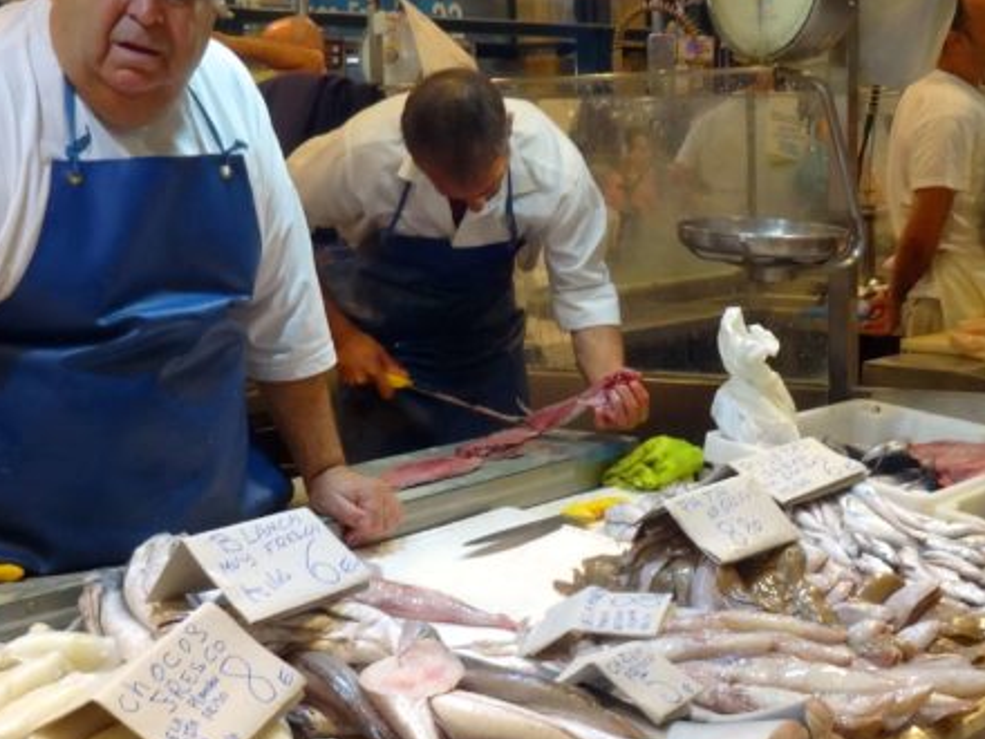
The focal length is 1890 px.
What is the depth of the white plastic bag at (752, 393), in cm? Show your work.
Endpoints: (733, 305), (753, 453)
Real size: about 32.7 cm
Apparent size = sqrt((753 - 733)^2 + (453 - 305)^2) = 149 px
Depth = focal length * real size / apparent size = 1890 * 32.7 / 149 = 414.8 cm
